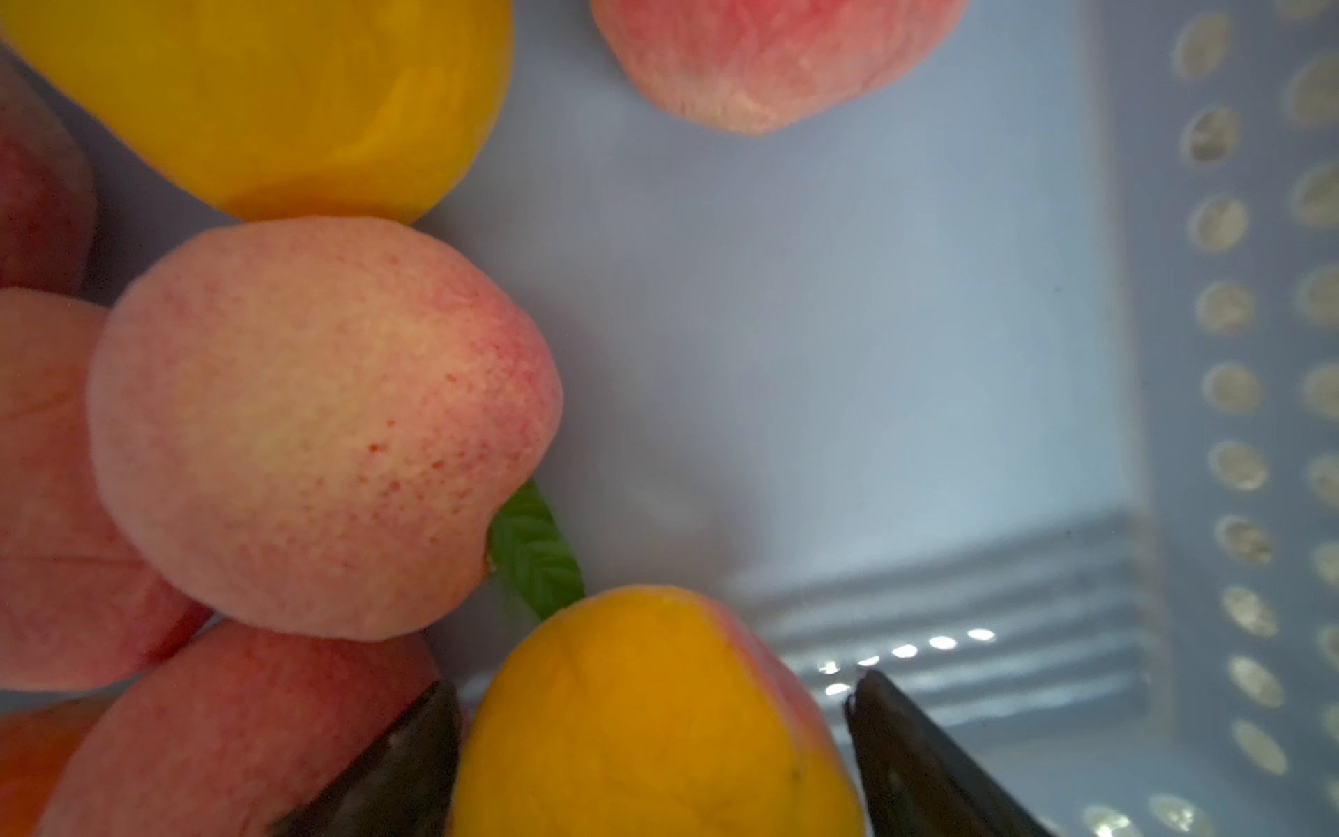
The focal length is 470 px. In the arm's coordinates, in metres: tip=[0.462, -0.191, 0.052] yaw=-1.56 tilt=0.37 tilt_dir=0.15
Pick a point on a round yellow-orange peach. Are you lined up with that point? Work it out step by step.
Round yellow-orange peach: pixel (653, 723)
Going straight down, the gripper lands at: (664, 613)
Error right in the picture ≈ 0.001 m
Error up in the picture ≈ 0.017 m (measured in the arm's xy plane; from this camera angle, the point appears below the landing spot)
Picture right, in the arm's axes = (cos(yaw), sin(yaw)) = (cos(-1.56), sin(-1.56)) = (0.011, -1.000)
Picture up, in the arm's axes = (-sin(yaw), cos(yaw)) = (1.000, 0.011)
Move = error right × picture right + error up × picture up = 0.001 × (0.011, -1.000) + 0.017 × (1.000, 0.011) = (0.017, -0.001) m
Target = tip + move = (0.462, -0.191) + (0.017, -0.001) = (0.479, -0.192) m
Distance to move = √(0.017² + (-0.001)²) = 0.017 m
Lined up (within 0.02 m)? 0.017 < 0.02, so yes
